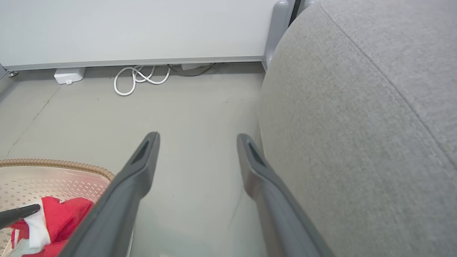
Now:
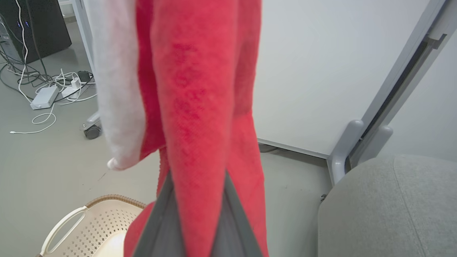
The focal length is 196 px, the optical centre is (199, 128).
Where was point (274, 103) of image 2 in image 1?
[187, 2]
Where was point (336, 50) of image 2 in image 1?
out of view
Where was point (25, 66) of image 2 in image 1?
out of view
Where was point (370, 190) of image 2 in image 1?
[299, 40]
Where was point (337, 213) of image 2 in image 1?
[272, 92]
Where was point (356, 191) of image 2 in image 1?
[285, 53]
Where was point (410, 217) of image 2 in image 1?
[350, 40]
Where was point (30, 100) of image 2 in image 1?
out of view
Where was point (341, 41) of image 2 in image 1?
out of view
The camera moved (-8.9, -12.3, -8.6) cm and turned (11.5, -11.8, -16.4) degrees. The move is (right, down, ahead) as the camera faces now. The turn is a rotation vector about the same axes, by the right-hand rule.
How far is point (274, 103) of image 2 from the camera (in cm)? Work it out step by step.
Same point in image 1: (187, 2)
Lens distortion: small
Corrected for the turn = (187, 2) rotated by (-11.5, 11.8, 16.4) degrees = (255, 56)
Disparity in y = 56 − 103 = -47 px
Pixels from centre = 56 − 128 = -72 px
Depth = (focal length × move down − pixels from centre × move ahead) / disparity = (196 × (-12.3) − (-72) × (-8.6)) / (-47) = (-2410.8 − 619.2) / (-47) = -3030 / (-47) = 64.5 cm
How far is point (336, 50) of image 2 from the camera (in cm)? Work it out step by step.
Same point in image 1: out of view, so can't triangulate
Depth by eye ≈ 49.5 cm
